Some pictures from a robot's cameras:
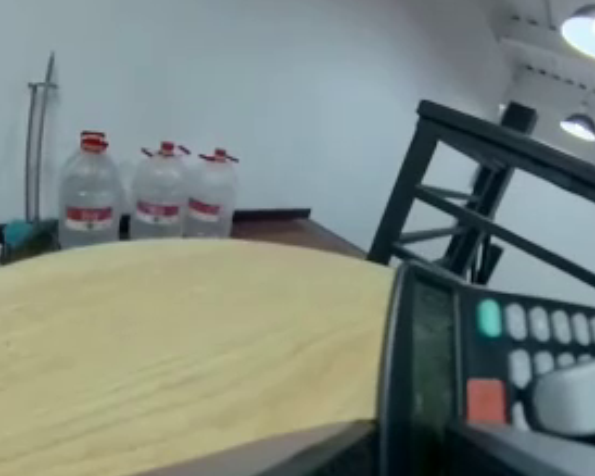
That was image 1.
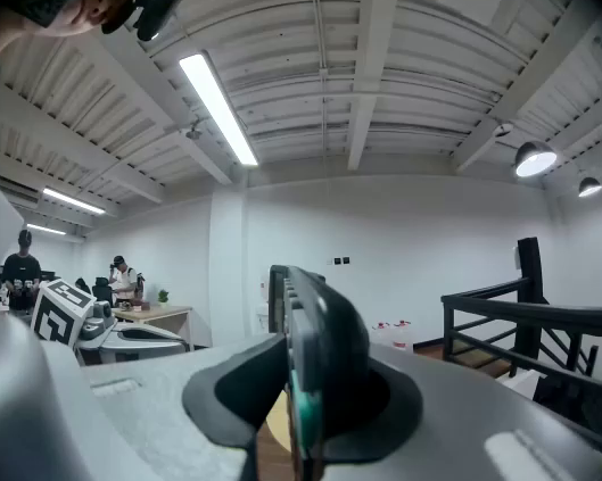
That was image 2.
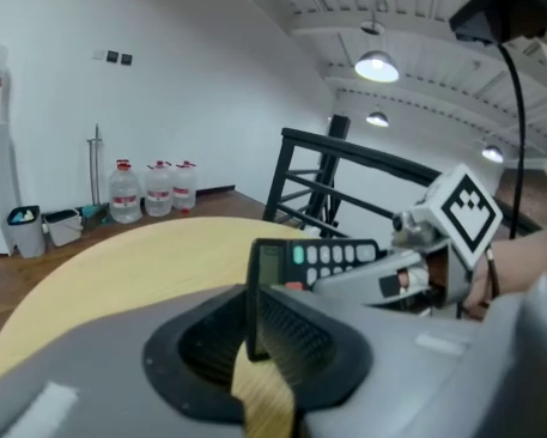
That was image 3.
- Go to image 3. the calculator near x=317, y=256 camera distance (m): 0.19
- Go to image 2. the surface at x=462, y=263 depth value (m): 2.00
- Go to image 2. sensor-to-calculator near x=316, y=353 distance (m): 0.06
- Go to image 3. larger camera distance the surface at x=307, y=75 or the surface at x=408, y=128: surface at x=408, y=128
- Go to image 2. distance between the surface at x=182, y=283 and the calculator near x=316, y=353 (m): 3.15
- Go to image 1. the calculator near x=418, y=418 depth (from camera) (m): 0.10
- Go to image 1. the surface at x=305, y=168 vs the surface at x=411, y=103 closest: surface at x=305, y=168
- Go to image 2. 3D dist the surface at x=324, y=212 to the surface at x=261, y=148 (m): 1.28
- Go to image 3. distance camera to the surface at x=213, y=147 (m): 1.99
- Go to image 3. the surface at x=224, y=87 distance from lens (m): 1.70
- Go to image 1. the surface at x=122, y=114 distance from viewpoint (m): 1.47
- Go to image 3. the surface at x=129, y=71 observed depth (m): 0.86
